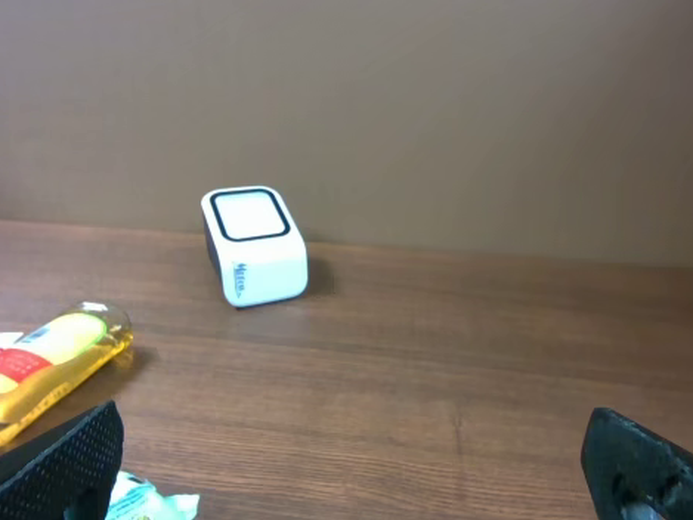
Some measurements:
When the spot at (24, 219) and the spot at (457, 40) are compared by camera distance, the farther is the spot at (24, 219).
The estimated depth of the spot at (644, 135) from the camera is 0.534 m.
The z-distance from the camera to the spot at (176, 300) is 0.490 m.
